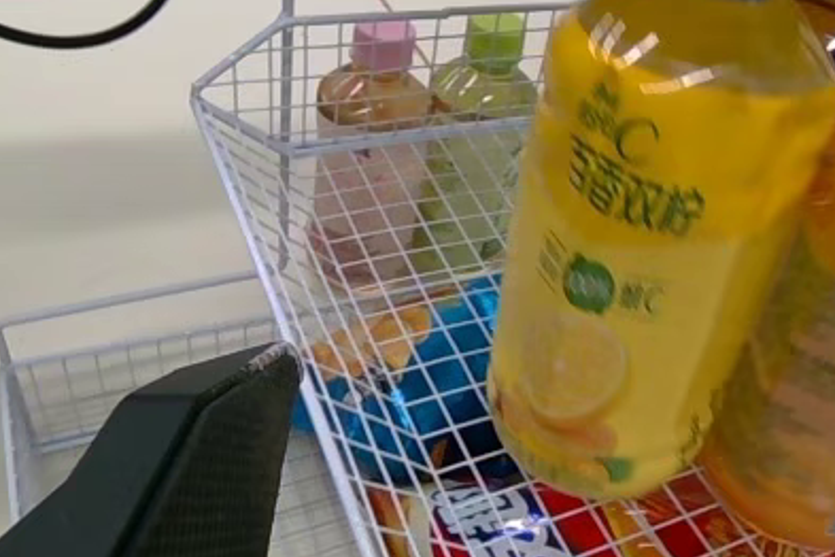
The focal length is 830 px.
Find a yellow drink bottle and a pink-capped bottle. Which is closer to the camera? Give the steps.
Yellow drink bottle: pixel (691, 105), depth ≈ 14.9 cm
Pink-capped bottle: pixel (370, 100), depth ≈ 41.5 cm
Comparison: 14.9 < 41.5
Closer to the camera: yellow drink bottle
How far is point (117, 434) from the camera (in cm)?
7.0
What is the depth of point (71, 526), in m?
0.061
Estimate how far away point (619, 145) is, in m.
0.158
